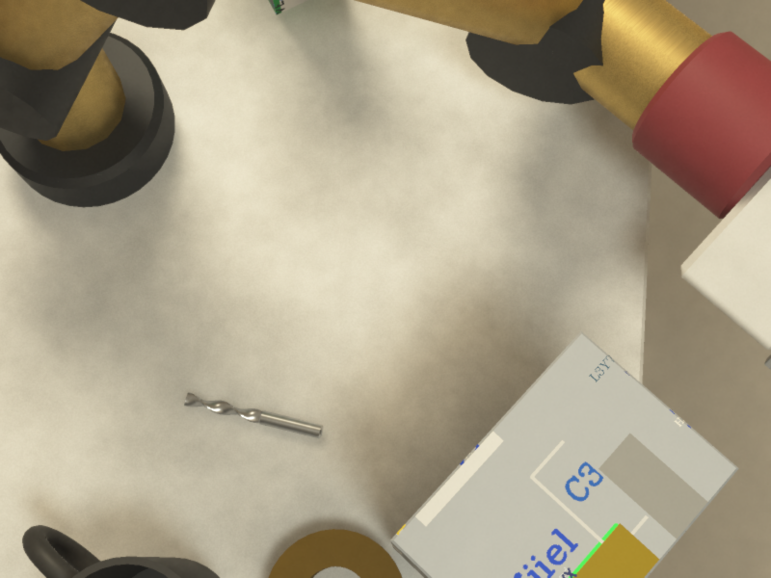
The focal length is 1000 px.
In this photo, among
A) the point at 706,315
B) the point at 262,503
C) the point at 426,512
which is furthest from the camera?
the point at 706,315

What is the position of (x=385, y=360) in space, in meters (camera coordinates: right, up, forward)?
(0.000, -0.036, 0.507)

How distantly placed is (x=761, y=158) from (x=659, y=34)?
0.070 meters

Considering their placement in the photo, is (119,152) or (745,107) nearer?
(745,107)

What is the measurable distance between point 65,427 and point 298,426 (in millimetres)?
118

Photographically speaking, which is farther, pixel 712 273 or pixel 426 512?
pixel 712 273

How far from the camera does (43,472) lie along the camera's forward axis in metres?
0.495

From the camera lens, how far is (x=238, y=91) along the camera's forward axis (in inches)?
21.56

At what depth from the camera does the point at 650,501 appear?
317 mm

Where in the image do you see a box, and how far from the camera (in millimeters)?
(570,483), 318 millimeters

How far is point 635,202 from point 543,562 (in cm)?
26.5

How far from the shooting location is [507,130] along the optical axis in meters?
0.539

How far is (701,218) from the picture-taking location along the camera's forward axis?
133.7cm

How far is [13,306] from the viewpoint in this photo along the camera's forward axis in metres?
0.517

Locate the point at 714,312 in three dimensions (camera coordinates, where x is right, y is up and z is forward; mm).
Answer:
(429, -31, 1303)

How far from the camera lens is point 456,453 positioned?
1.622 feet

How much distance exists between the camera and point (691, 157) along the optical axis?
1.388ft

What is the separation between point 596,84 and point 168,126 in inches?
8.72
